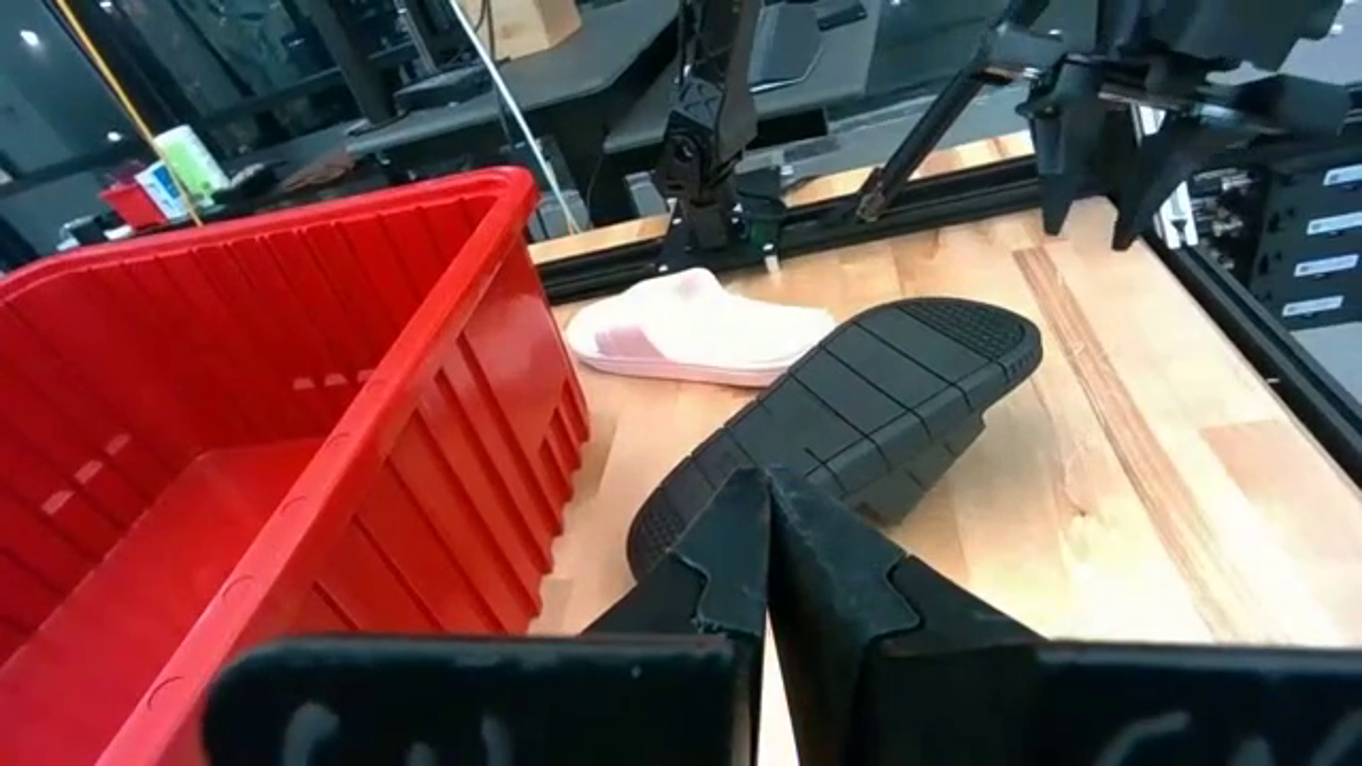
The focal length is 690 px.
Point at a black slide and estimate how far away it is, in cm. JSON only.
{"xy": [867, 418], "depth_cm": 37.5}
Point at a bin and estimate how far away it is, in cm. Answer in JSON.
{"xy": [294, 415], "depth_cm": 62.6}
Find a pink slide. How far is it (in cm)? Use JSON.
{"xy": [677, 330], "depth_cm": 57.6}
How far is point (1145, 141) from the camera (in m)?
0.397
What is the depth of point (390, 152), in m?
1.034
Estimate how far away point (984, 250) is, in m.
0.608
